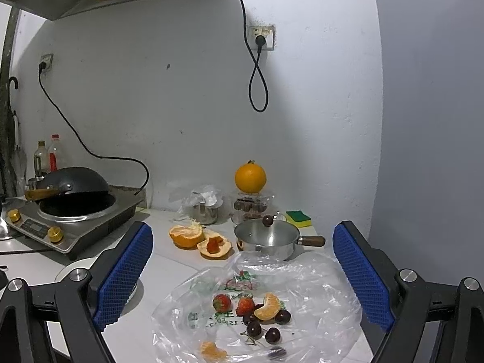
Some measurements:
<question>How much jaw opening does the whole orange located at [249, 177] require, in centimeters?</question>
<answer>9.1</answer>
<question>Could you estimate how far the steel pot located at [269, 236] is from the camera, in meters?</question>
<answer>0.653</answer>
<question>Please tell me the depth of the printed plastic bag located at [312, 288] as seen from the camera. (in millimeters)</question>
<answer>419</answer>
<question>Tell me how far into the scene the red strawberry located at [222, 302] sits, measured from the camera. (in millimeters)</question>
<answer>395</answer>
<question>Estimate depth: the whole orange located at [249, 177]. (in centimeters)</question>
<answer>72.4</answer>
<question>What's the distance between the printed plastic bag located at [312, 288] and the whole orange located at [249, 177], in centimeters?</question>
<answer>37.6</answer>
